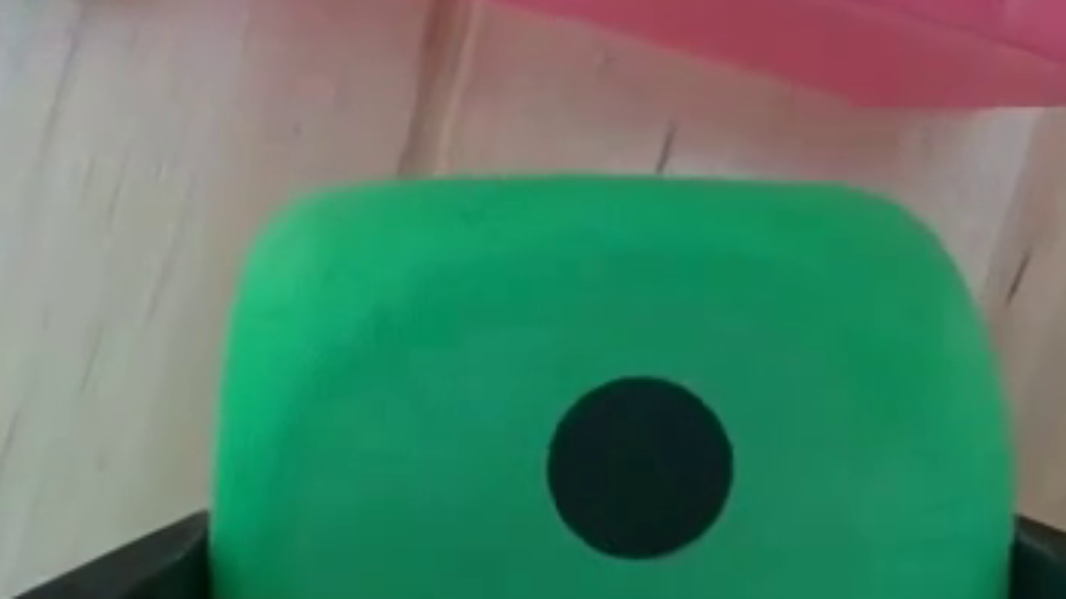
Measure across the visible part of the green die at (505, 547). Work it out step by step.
Physical size: about 7.6 cm
Edge pixels: (212, 547), (1006, 547)
Size in pixels = 1006 - 212 = 794 px
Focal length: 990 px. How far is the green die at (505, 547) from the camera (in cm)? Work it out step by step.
Distance from the camera = focal length * physical size / size in pixels = 990 * 7.6 / 794 = 9.5 cm
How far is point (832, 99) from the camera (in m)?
0.164
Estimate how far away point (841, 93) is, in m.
0.161
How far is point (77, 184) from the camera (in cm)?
16.3
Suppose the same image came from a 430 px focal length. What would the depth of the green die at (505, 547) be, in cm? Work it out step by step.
Distance from the camera = focal length * physical size / size in pixels = 430 * 7.6 / 794 = 4.1 cm
